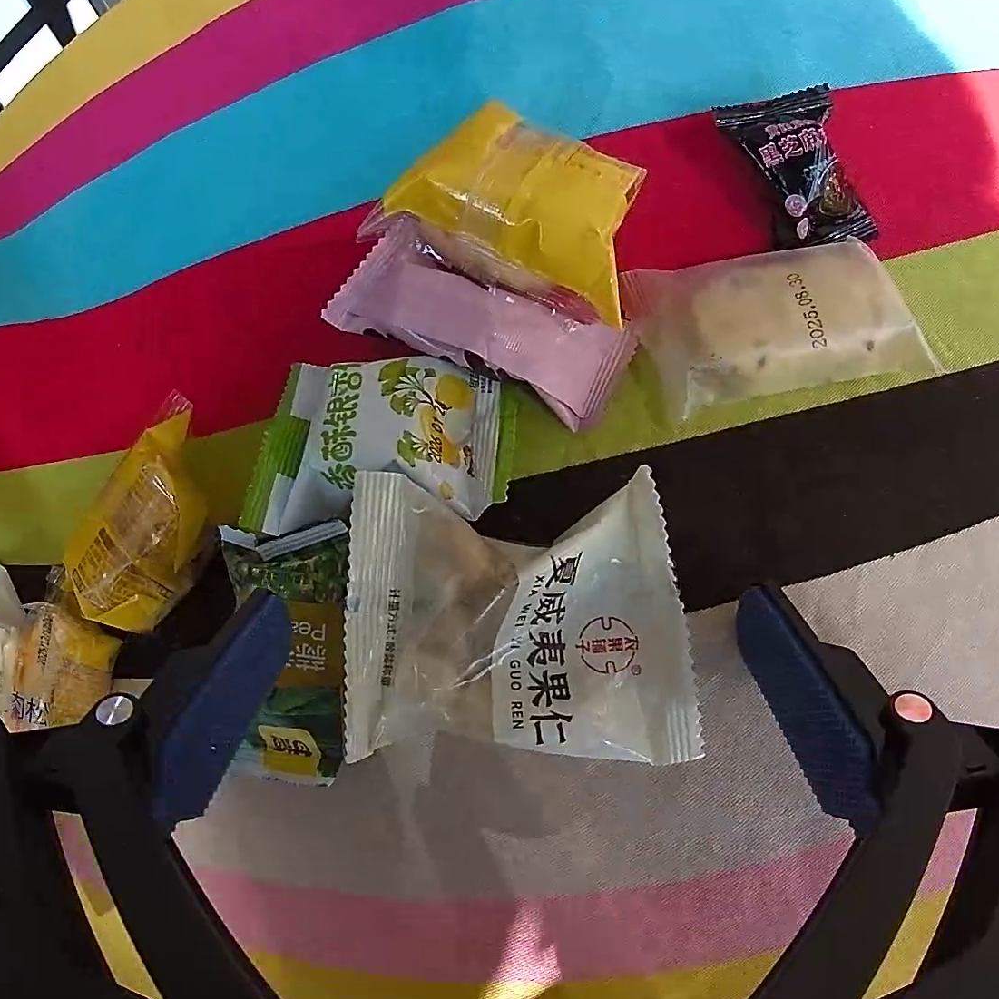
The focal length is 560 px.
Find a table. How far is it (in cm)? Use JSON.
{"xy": [287, 160], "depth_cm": 17.5}
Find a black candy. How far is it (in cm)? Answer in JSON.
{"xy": [796, 171], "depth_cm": 13.5}
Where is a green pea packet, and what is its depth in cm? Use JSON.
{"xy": [305, 633], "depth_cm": 12.5}
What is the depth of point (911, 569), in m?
0.105
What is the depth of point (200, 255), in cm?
18.5
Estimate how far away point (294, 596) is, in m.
0.127
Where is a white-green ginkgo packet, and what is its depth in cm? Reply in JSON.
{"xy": [386, 434], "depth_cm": 13.2}
